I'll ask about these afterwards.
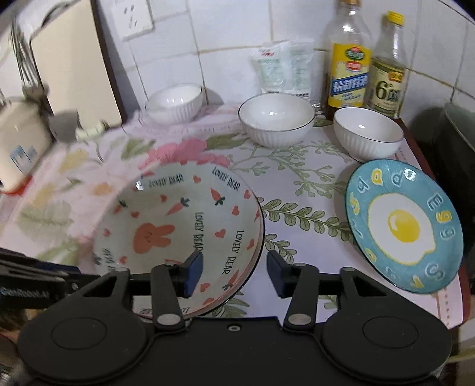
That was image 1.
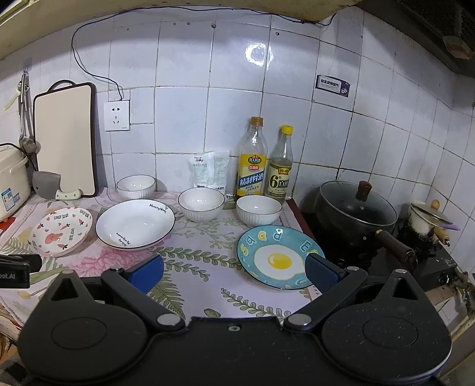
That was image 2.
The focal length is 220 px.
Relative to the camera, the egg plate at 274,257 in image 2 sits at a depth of 19 inches.
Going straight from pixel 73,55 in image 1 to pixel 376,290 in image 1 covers 26 inches.
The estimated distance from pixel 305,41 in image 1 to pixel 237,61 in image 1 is 6 inches.
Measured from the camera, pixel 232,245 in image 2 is 20 inches away.
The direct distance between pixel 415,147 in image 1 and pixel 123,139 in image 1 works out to 25 inches.
